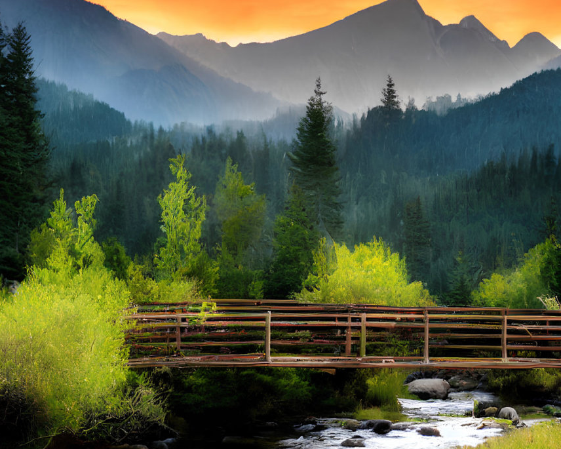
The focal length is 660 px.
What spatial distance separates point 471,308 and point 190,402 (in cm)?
836

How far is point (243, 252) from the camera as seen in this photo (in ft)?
177

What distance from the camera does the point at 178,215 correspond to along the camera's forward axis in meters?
38.5

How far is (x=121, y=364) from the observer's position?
53.0 ft

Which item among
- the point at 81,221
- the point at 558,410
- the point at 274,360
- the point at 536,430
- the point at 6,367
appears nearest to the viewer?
the point at 536,430

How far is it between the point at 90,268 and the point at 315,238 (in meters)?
26.8

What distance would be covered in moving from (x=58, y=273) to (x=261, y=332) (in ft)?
30.5

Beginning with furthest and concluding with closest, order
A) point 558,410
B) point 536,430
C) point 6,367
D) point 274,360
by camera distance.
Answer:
point 558,410 → point 274,360 → point 6,367 → point 536,430

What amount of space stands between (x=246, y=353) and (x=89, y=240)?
17299mm

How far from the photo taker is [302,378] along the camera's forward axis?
22149 millimetres

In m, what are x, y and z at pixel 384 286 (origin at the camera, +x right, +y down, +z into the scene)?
(5.61, 3.37, 35.68)

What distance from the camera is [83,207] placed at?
116 ft

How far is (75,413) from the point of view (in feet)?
48.6

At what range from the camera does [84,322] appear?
15668mm

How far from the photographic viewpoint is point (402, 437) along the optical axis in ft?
61.8

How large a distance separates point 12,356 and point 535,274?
38.7 metres

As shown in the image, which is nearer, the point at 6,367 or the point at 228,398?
the point at 6,367

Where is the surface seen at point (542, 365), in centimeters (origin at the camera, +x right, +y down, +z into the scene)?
(720, 388, 1821)

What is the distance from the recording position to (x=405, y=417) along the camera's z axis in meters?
22.0

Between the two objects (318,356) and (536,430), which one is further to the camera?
(318,356)

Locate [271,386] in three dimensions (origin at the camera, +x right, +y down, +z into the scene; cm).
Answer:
(-28, 516, 2091)

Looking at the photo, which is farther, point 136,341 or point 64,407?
point 136,341

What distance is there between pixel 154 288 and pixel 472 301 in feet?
128
